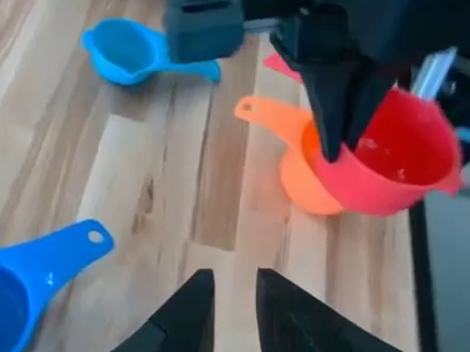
> Which side of the teal cup seen at <124, 52>, left or right as the camera sees it, would you poke so that it slides farther from the red measuring cup seen at <399, 148>?
Right
> For someone standing behind the camera and looking the same way, is the teal cup seen at <124, 52> to their right or left?
Left
> A tight bounding box around the red measuring cup seen at <399, 148> must grow to also include the orange cup seen at <292, 178>. Which side edge has to be pushed outward, the right or left one?
Left
> If this photo were flipped vertically, would the orange cup seen at <292, 178> appear on the right or left side of the gripper?
Right
